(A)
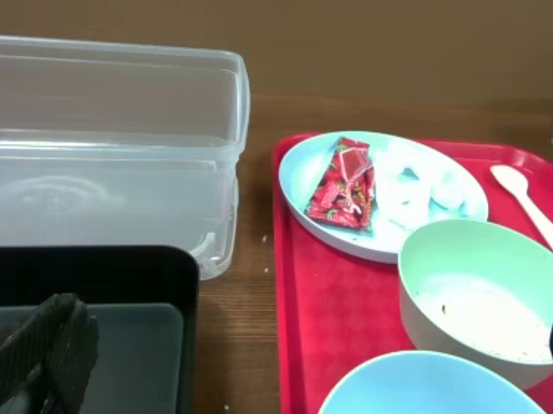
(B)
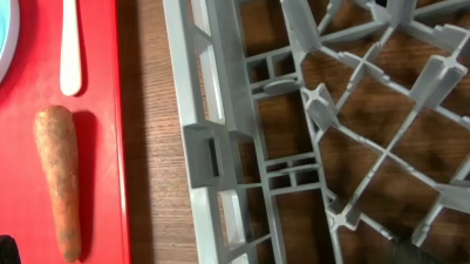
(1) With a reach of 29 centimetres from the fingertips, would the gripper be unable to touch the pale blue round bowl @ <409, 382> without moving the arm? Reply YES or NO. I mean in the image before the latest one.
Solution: NO
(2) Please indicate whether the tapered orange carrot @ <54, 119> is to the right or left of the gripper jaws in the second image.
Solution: left
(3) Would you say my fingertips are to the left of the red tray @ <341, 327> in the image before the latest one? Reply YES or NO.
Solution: YES
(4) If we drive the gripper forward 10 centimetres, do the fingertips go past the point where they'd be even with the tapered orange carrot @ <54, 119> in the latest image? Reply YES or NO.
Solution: NO
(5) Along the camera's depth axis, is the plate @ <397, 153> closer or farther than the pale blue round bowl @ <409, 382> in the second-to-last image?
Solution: farther
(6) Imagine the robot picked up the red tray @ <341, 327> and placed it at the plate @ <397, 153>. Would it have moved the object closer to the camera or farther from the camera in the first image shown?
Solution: farther
